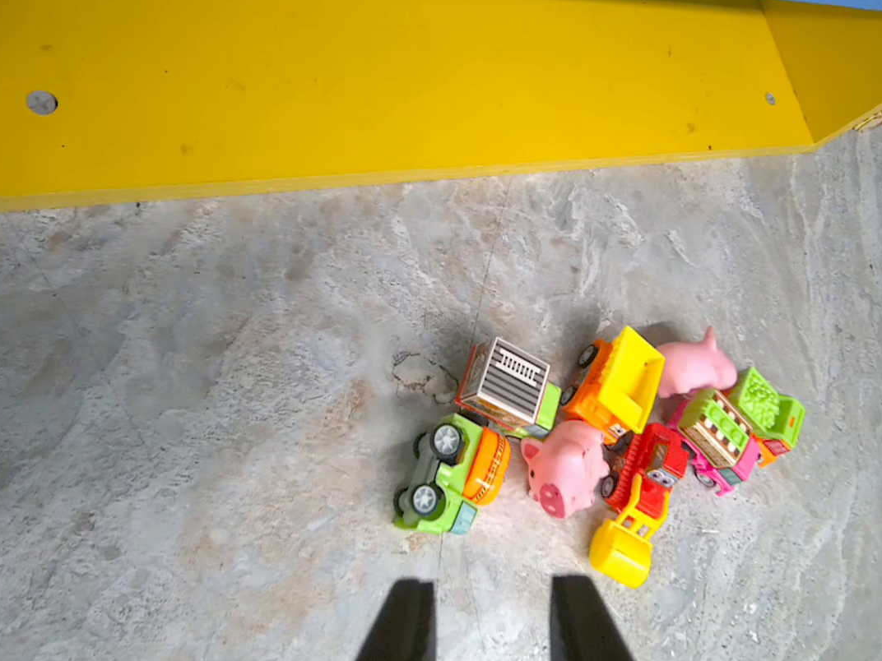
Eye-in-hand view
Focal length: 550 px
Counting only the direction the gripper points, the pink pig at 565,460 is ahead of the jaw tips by 12 centimeters.
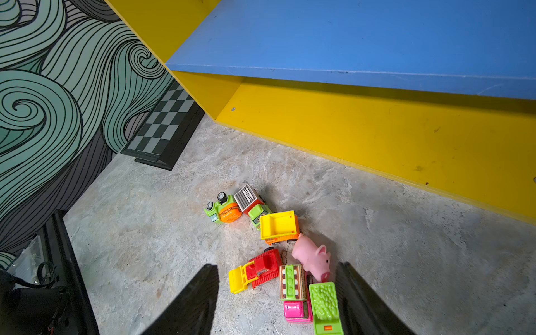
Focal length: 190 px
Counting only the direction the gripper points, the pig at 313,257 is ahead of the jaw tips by 7 centimeters.
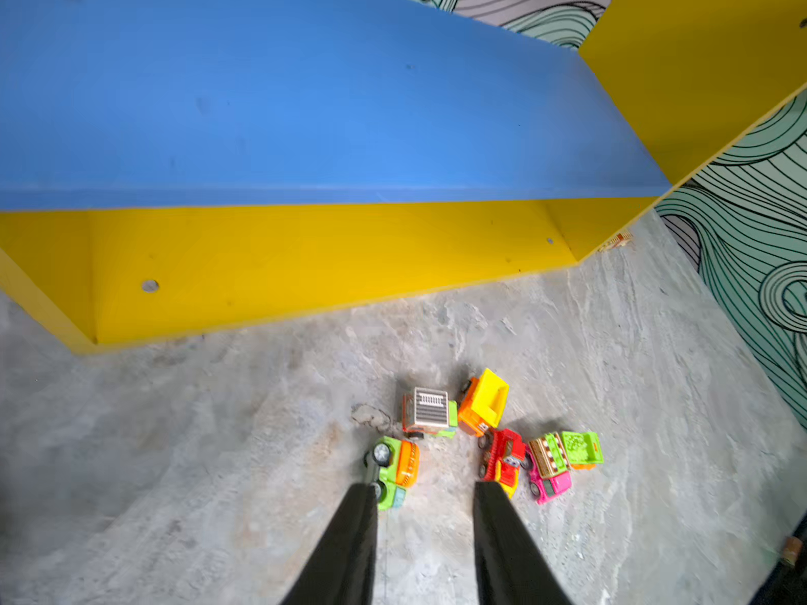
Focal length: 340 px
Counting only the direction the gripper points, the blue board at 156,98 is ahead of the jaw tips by 12 centimeters.
